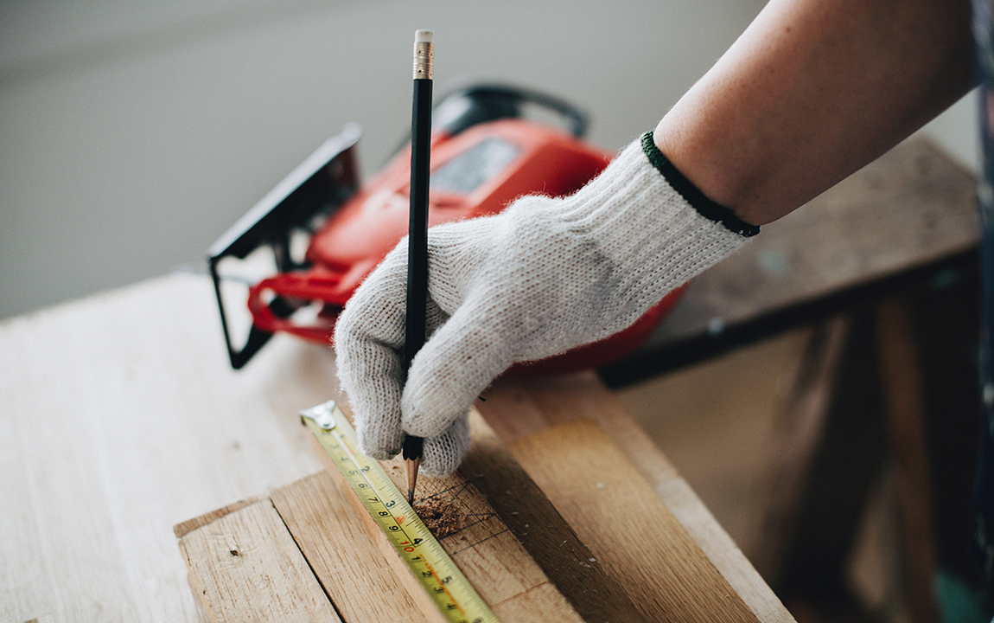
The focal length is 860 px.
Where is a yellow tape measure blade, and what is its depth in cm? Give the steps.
Pixel: (398, 518)
Opposite edges: (312, 407), (477, 622)
Span in the image = √((477 − 312)² + (622 − 407)²) = 271 px
Actual span ≈ 11.0 cm
Depth = focal length × actual span ÷ span in the image = 860 × 11.0 ÷ 271 = 34.9 cm
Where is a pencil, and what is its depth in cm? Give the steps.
Pixel: (418, 221)
Opposite edges: (410, 499), (423, 30)
Span in the image = √((423 − 410)² + (499 − 30)²) = 469 px
Actual span ≈ 18.1 cm
Depth = focal length × actual span ÷ span in the image = 860 × 18.1 ÷ 469 = 33.2 cm
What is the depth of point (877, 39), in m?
0.315
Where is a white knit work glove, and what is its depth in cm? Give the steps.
Pixel: (523, 297)
Opposite edges: (350, 398), (699, 192)
Span in the image = √((699 − 350)² + (398 − 192)²) = 405 px
Actual span ≈ 16.7 cm
Depth = focal length × actual span ÷ span in the image = 860 × 16.7 ÷ 405 = 35.5 cm
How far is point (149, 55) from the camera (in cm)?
79.0
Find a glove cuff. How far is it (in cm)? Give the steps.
Pixel: (695, 191)
Opposite edges: (642, 145), (750, 237)
Span in the image = √((750 − 642)² + (237 − 145)²) = 142 px
Actual span ≈ 5.8 cm
Depth = focal length × actual span ÷ span in the image = 860 × 5.8 ÷ 142 = 35.1 cm
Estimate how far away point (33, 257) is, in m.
0.813
